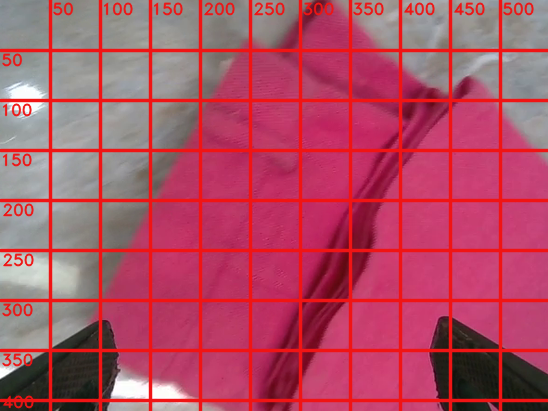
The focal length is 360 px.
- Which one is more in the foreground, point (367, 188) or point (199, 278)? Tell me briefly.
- Of point (367, 188) and point (199, 278), the lower depth value goes to point (199, 278).
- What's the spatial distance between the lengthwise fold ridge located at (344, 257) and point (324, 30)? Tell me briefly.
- The lengthwise fold ridge located at (344, 257) and point (324, 30) are 115 millimeters apart.
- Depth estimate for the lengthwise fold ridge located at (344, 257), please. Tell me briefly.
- The lengthwise fold ridge located at (344, 257) lies at roughly 195 millimeters from the camera.
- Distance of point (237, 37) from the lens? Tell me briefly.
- Relative to the camera, point (237, 37) sits at a depth of 179 millimeters.
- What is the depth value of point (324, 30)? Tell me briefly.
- The distance from the camera to point (324, 30) is 178 millimeters.
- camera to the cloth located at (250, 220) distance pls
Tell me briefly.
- Along the camera's viewing axis, the cloth located at (250, 220) is 180 millimeters out.
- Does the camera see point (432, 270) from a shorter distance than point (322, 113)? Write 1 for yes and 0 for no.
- 0
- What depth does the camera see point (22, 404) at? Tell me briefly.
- Point (22, 404) sits 60 millimeters from the camera.
